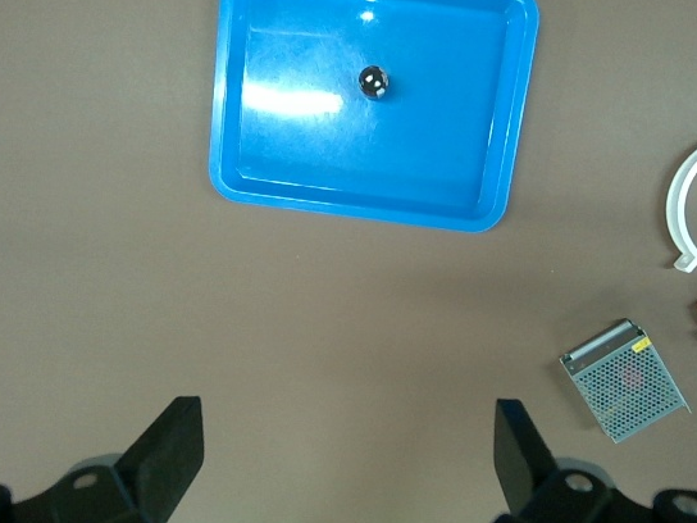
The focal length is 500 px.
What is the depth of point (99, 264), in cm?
59.6
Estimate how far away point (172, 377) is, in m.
0.62
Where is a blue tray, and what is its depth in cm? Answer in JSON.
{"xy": [419, 154], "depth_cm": 57.2}
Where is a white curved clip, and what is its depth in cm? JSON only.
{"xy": [692, 257], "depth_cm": 57.4}
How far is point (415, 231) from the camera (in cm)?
58.9
